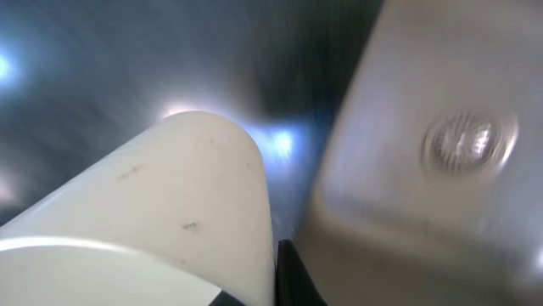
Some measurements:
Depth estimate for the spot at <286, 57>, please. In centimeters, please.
around 19.6 centimeters
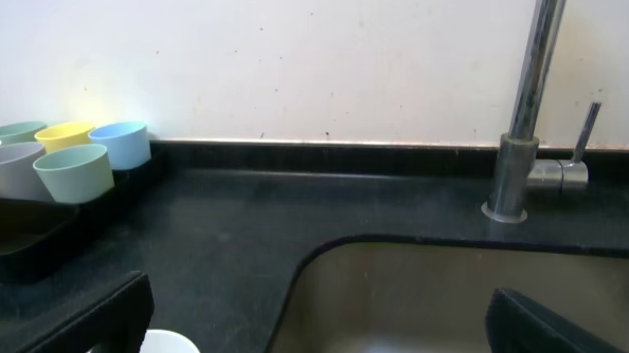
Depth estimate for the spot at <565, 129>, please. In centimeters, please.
around 46.7 centimeters
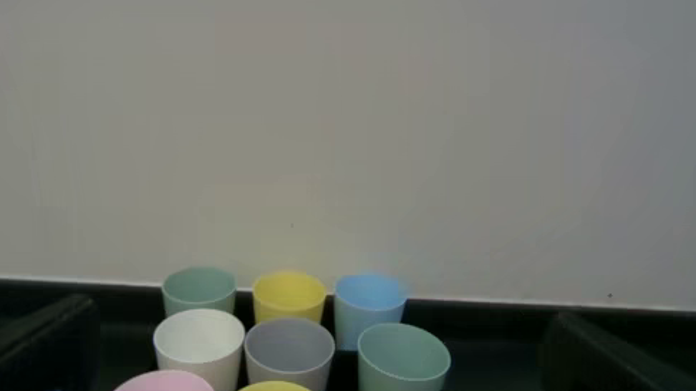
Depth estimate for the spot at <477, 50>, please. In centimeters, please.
around 48.7 centimeters
